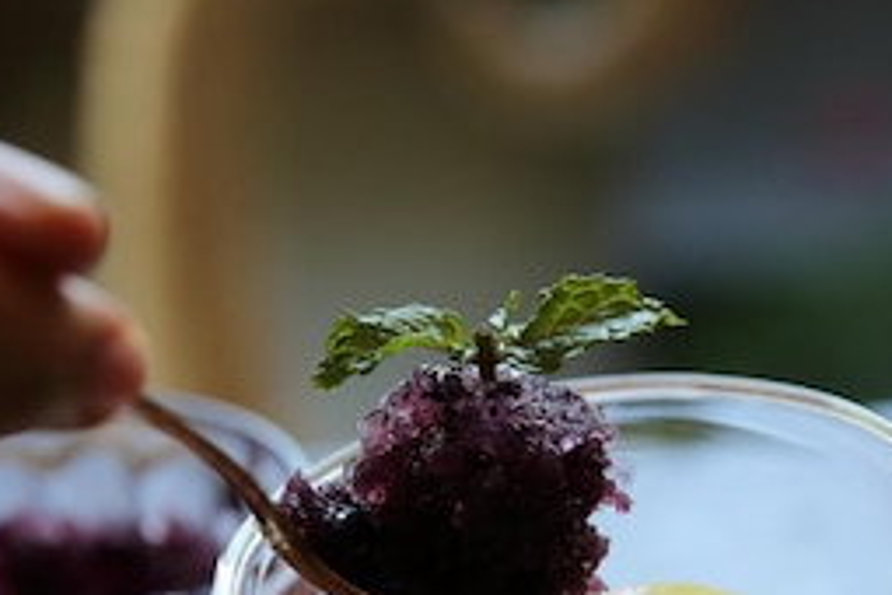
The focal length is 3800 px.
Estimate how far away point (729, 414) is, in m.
0.48
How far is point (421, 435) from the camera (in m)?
0.42
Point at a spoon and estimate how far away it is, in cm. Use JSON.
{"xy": [295, 540], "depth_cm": 43.0}
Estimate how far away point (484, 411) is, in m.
0.42
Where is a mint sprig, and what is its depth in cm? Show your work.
Location: (498, 330)
Opposite edges: (327, 351), (680, 316)
Size in the image = sqrt((680 - 327)^2 + (351 - 316)^2) = 355 px
Physical size ≈ 4.0 cm
Distance from the camera = focal length * physical size / size in the image = 3800 * 4.0 / 355 = 42.8 cm
